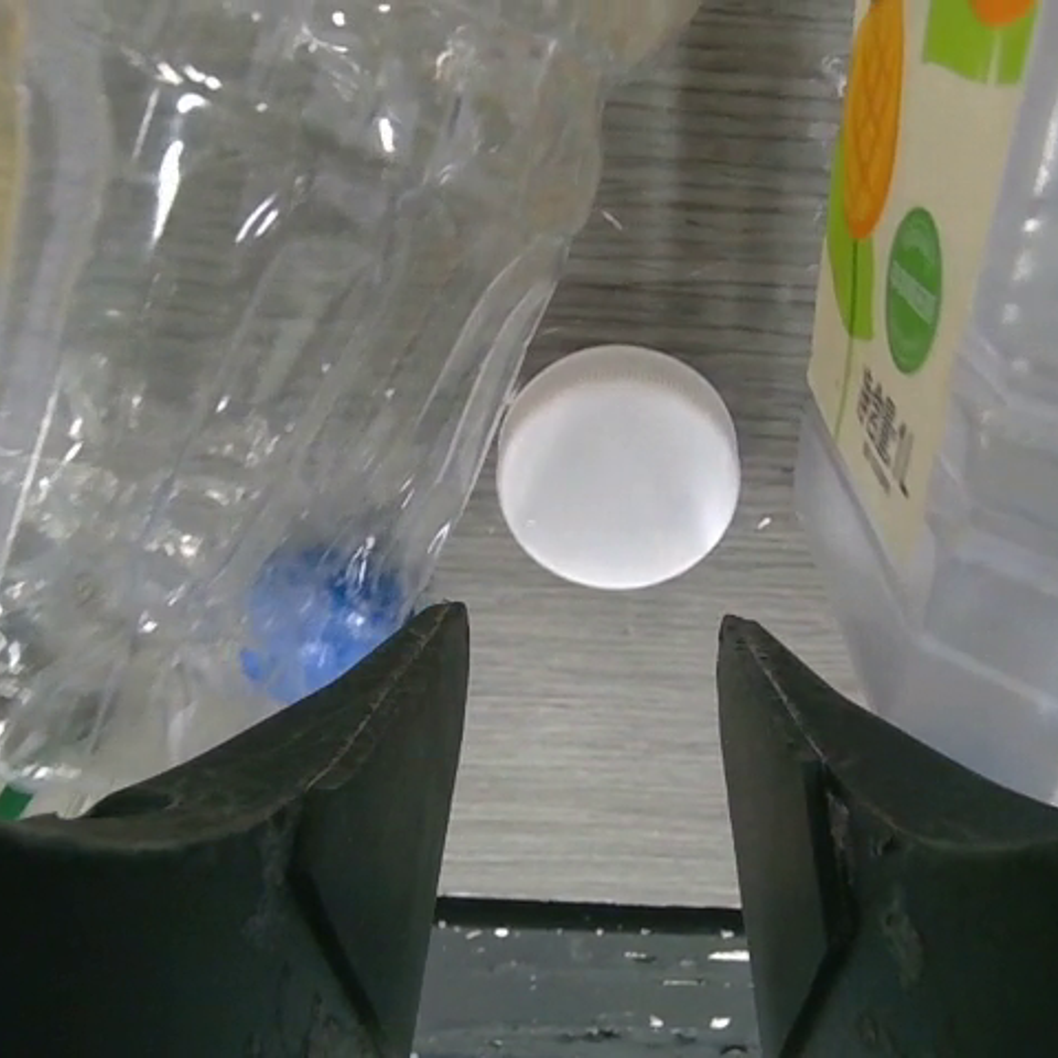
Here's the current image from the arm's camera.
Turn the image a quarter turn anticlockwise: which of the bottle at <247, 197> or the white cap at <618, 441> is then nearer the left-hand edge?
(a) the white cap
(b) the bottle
(b)
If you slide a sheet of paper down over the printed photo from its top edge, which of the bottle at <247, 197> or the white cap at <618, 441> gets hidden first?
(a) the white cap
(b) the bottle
(b)
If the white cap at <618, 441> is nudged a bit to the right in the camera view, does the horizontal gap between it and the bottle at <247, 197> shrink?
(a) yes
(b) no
(b)
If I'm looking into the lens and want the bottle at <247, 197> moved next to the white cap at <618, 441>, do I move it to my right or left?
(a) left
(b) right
(a)
